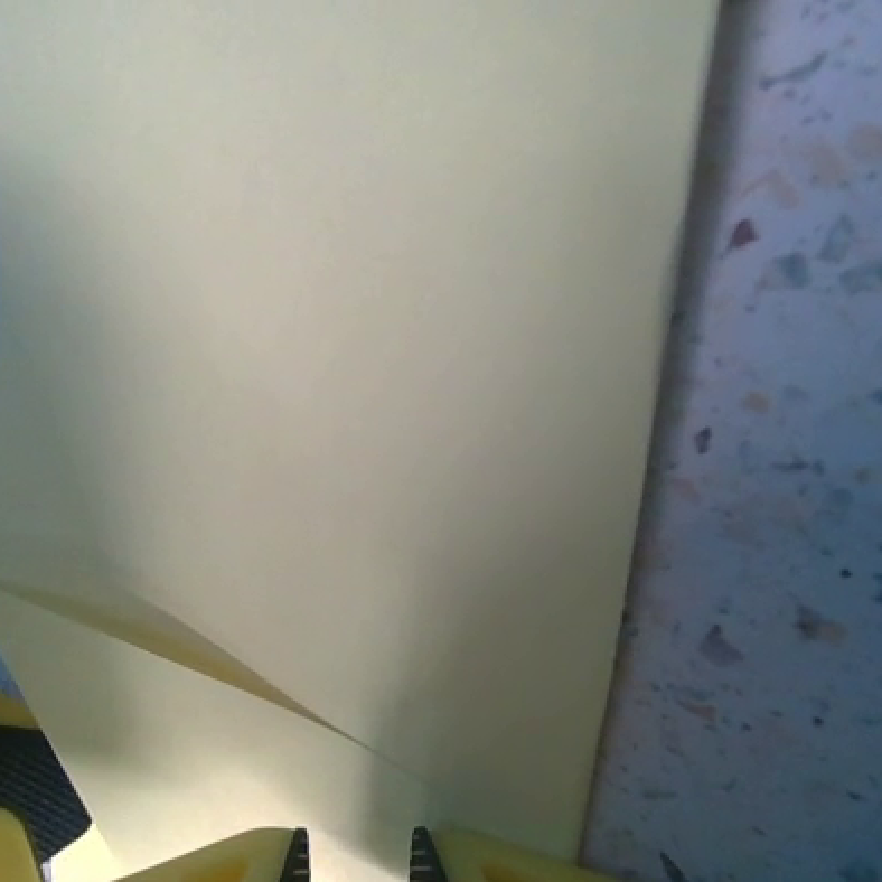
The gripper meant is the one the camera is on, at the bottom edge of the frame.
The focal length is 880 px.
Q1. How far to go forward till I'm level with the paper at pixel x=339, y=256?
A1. 0.7 in

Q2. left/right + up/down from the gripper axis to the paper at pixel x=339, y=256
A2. 0.1 in left; 2.4 in up

